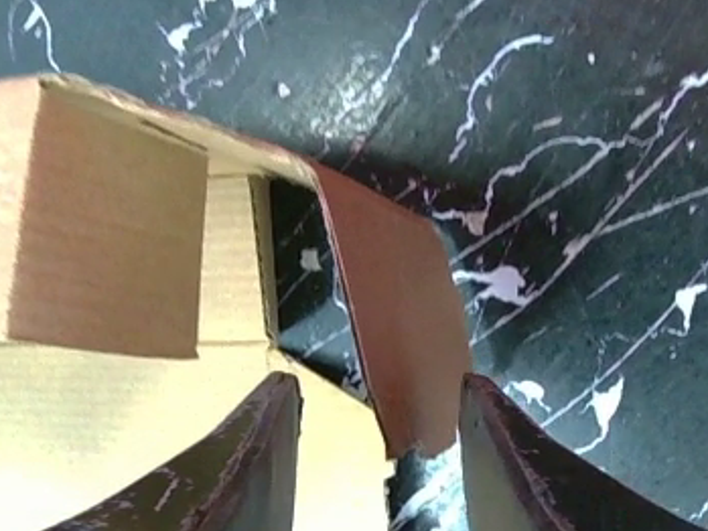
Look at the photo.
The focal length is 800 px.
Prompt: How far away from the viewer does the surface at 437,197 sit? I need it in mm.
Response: 215

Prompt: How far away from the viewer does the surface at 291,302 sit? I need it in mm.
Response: 233

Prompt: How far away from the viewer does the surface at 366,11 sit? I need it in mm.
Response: 218

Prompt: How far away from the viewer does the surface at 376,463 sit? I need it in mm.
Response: 223

